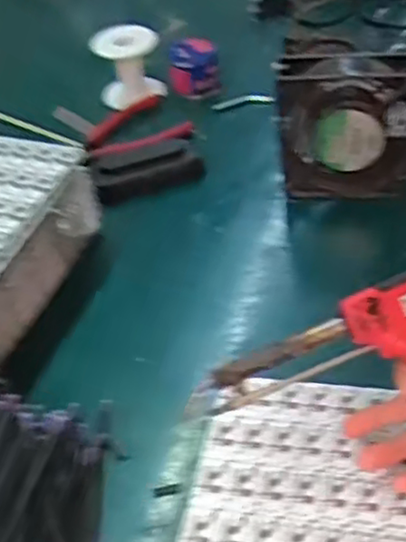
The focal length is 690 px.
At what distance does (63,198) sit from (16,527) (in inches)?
9.98

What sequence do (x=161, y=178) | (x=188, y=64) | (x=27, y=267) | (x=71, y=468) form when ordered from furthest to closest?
(x=188, y=64), (x=161, y=178), (x=27, y=267), (x=71, y=468)

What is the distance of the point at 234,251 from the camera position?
590 millimetres

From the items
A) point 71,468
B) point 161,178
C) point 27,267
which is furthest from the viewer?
point 161,178

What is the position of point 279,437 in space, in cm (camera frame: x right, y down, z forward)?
(5.1, 11.2, 45.2)

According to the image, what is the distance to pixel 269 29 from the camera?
91.0 cm

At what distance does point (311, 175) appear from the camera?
24.71 inches

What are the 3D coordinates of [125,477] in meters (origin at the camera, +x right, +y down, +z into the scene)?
(-0.050, 0.134, 0.446)

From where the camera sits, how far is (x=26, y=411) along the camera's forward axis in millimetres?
461

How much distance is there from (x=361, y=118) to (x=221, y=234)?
0.154m

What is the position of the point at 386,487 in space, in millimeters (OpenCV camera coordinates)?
(114, 135, 411)

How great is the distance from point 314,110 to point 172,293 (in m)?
0.201

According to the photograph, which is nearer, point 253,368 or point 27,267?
point 253,368

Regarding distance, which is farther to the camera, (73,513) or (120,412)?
(120,412)

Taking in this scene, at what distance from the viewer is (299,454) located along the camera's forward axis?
0.440 m

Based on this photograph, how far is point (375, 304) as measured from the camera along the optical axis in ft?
1.284

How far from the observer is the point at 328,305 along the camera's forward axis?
55.7 centimetres

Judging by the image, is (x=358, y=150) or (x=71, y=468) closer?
(x=71, y=468)

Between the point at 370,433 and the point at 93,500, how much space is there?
0.593 feet

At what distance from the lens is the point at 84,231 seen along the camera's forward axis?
579 millimetres

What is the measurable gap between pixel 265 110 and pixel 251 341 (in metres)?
0.316

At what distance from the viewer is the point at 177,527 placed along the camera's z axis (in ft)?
1.364

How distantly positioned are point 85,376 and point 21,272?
10.0 cm
